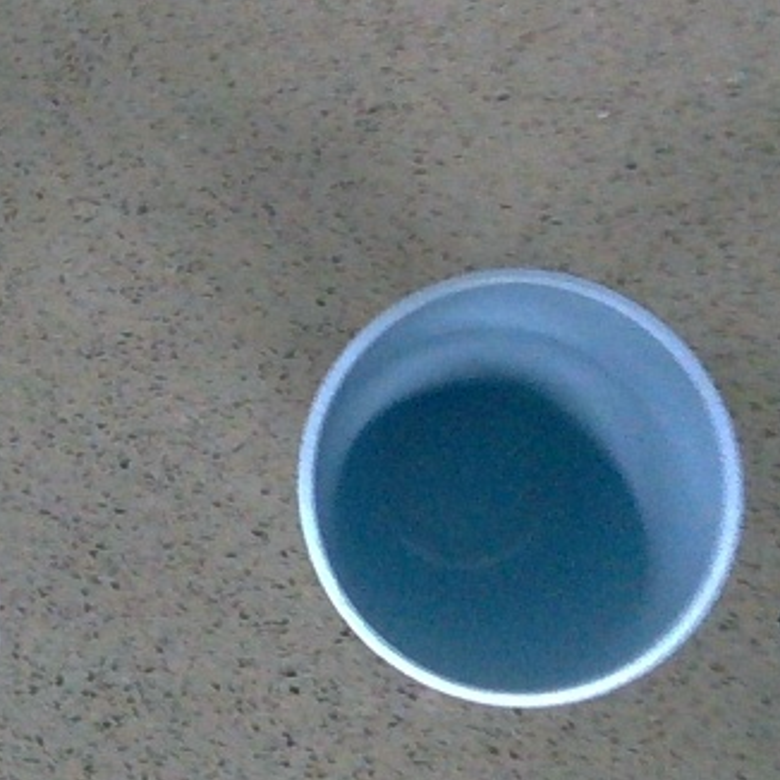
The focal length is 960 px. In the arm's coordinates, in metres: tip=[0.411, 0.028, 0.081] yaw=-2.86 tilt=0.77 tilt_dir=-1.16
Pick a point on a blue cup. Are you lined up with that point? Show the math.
Blue cup: at (520, 460)
Going straight down, the gripper lands at: (377, 607)
Offset right in the image ≈ 0.039 m
Offset up in the image ≈ 0.043 m
Image right, in the arm's axes = (cos(yaw), sin(yaw)) = (cos(-2.86), sin(-2.86)) = (-0.961, -0.278)
Image up, in the arm's axes = (-sin(yaw), cos(yaw)) = (0.278, -0.961)
Move = offset right × image right + offset up × image up = 0.039 × (-0.961, -0.278) + 0.043 × (0.278, -0.961) = (-0.026, -0.052) m
New position = tip + move = (0.411, 0.028) + (-0.026, -0.052) = (0.385, -0.024) m
Length of the move = √((-0.026)² + (-0.052)²) = 0.058 m
Lined up (within 0.02 m)? 0.058 ≥ 0.02, so no
